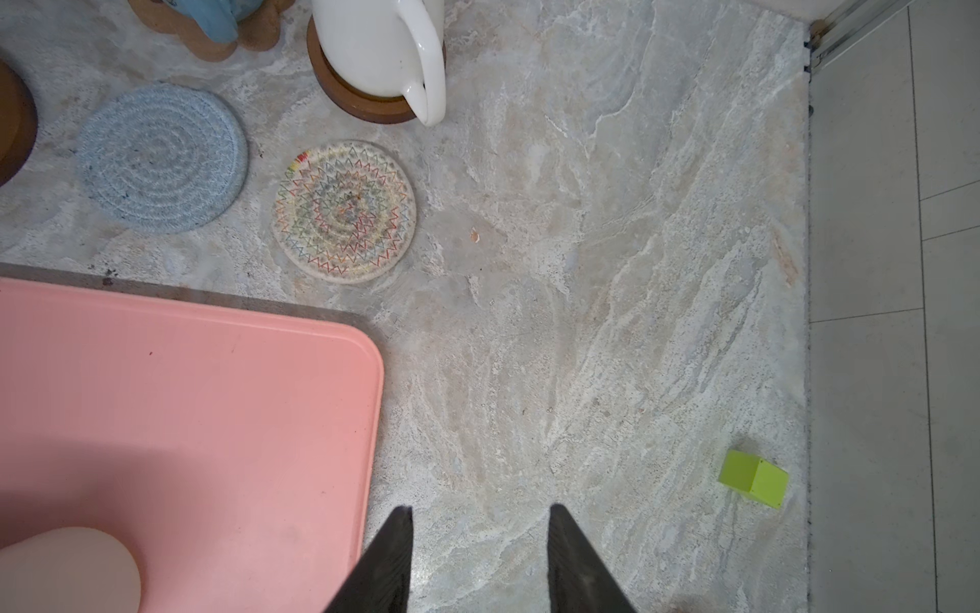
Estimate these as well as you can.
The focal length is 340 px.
The real-world width of the green block is close to 3.1 cm.
From the lens, the green block is about 28.1 cm away.
In the real scene, the dark wooden coaster at 375,109 and the green block at 750,475 are separated by 41.0 cm, point to point.
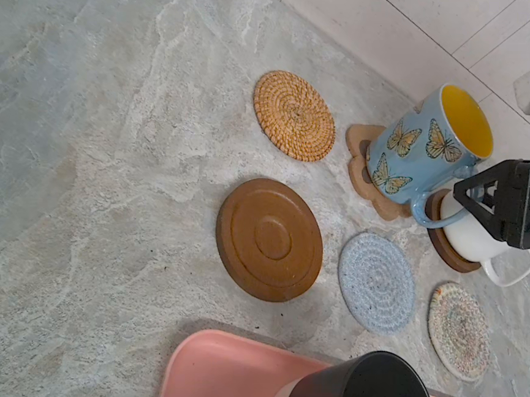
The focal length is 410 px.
The real-world width of the woven rattan round coaster at 294,114 is close to 10.7 cm.
From the lens, the blue mug is about 42.3 cm away.
In the real scene, the blue mug at 432,148 and the woven rattan round coaster at 294,114 are separated by 15.3 cm, point to point.
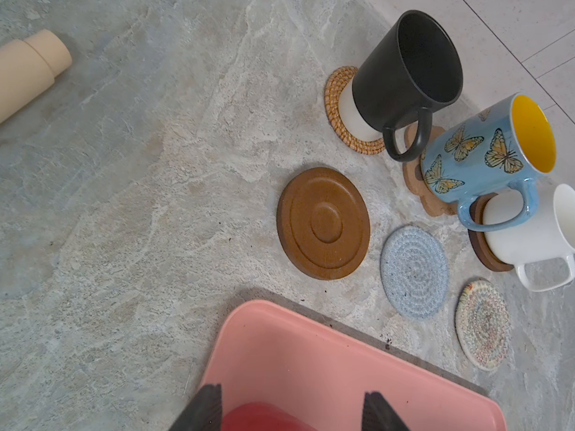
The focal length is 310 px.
The real-world width of the black cup is close to 8.3 cm.
From the lens, the bare brown wooden coaster at 321,216 is about 32.9 cm away.
In the real scene, the bare brown wooden coaster at 321,216 and the black cup at 408,79 are separated by 14.3 cm, point to point.
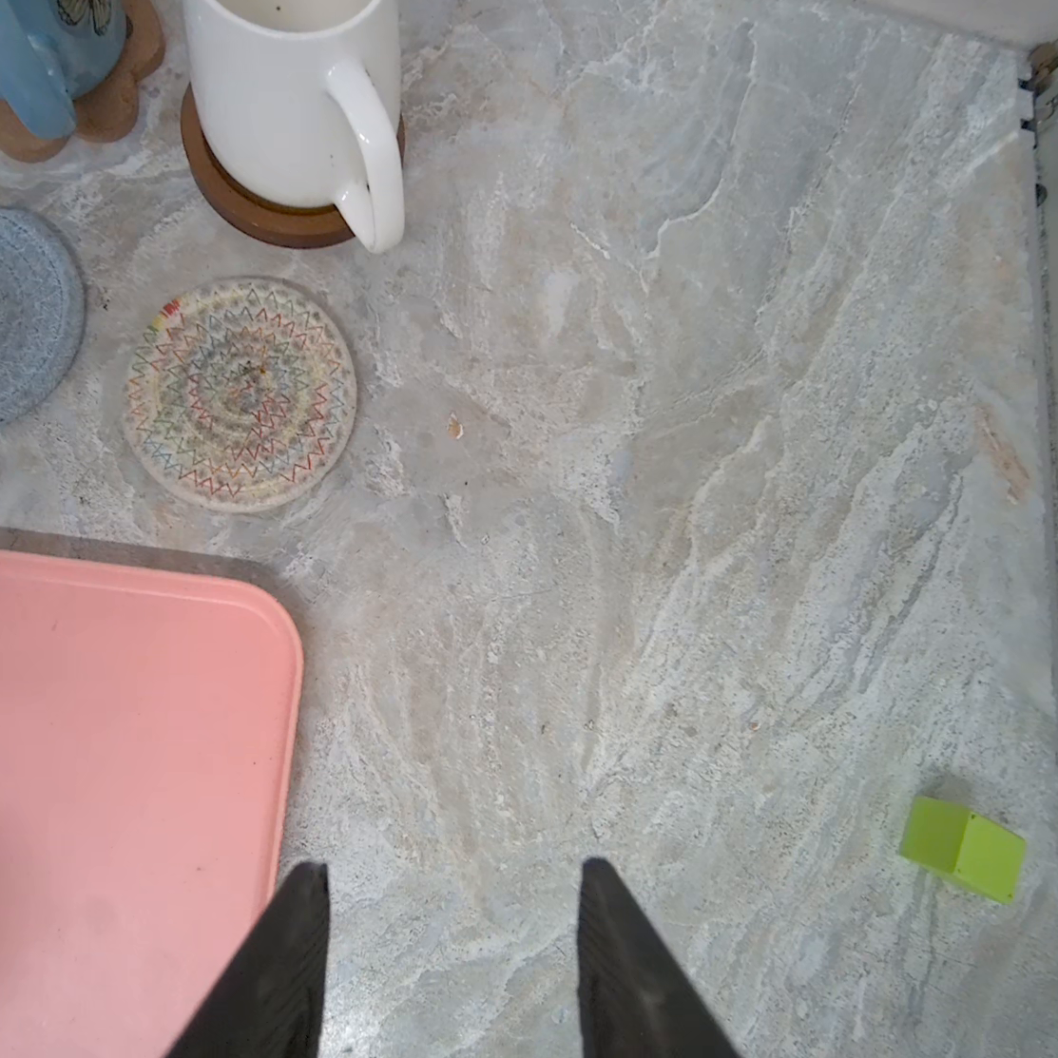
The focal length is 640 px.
From the lens, the green block is about 29.1 cm away.
In the real scene, the cream-white mug at 272,112 and the green block at 956,840 are separated by 42.0 cm, point to point.
